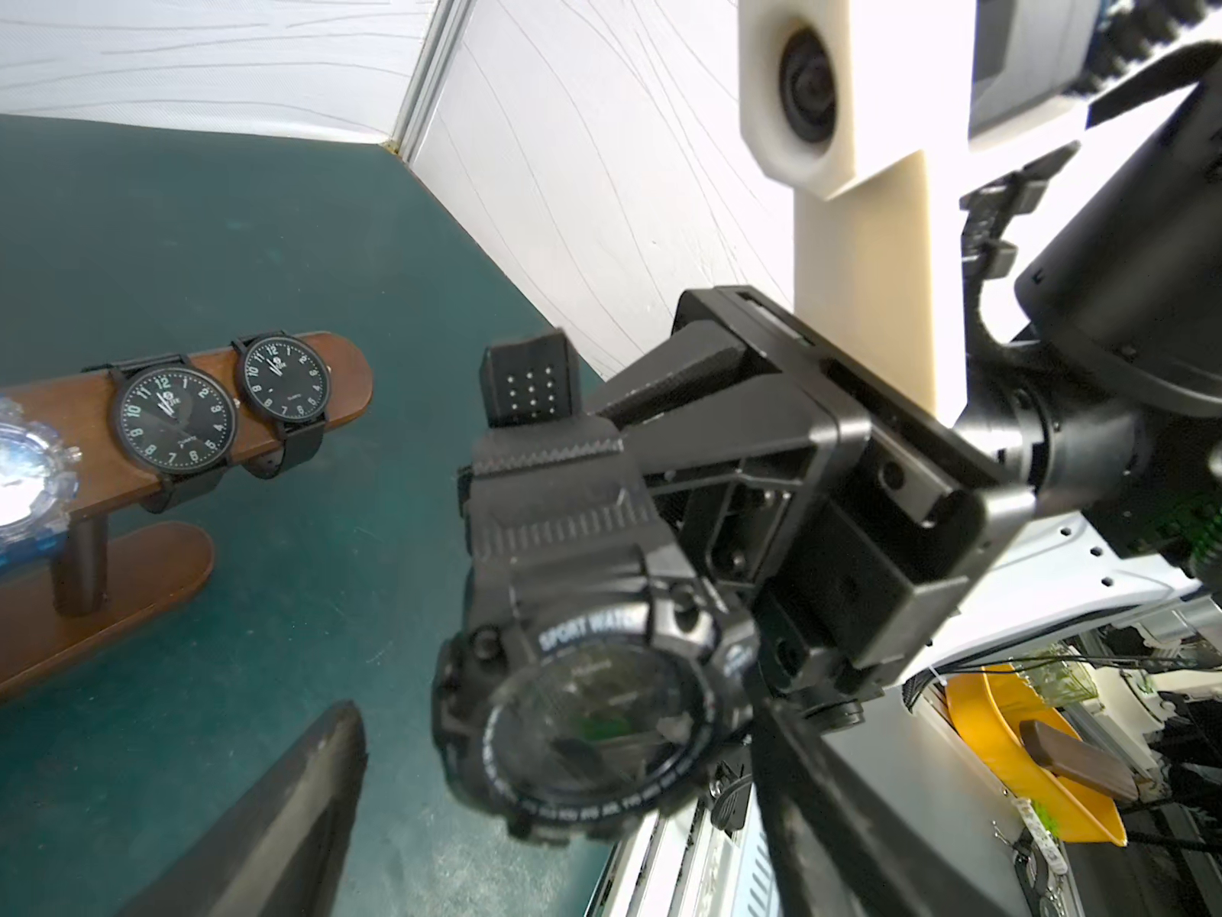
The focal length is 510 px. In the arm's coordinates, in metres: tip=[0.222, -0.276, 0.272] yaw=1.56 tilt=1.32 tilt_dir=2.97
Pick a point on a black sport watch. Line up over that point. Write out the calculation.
Black sport watch: pixel (589, 715)
Spot straight below the gripper: (559, 732)
Offset right in the image ~ -0.007 m (measured in the arm's xy plane; from this camera angle, the point appears right of the landing spot)
Offset up in the image ~ -0.004 m
Image right, in the arm's axes = (cos(yaw), sin(yaw)) = (cos(1.56), sin(1.56)) = (0.011, 1.000)
Image up, in the arm's axes = (-sin(yaw), cos(yaw)) = (-1.000, 0.011)
Move = offset right * image right + offset up * image up = -0.007 * (0.011, 1.000) + (-0.004) * (-1.000, 0.011) = (0.004, -0.007) m
Target = tip + move = (0.222, -0.276) + (0.004, -0.007) = (0.226, -0.283) m
Distance to move = sqrt(0.004**2 + (-0.007)**2) = 0.008 m
Lined up to begin with (within 0.02 m)? 0.008 < 0.02, so yes
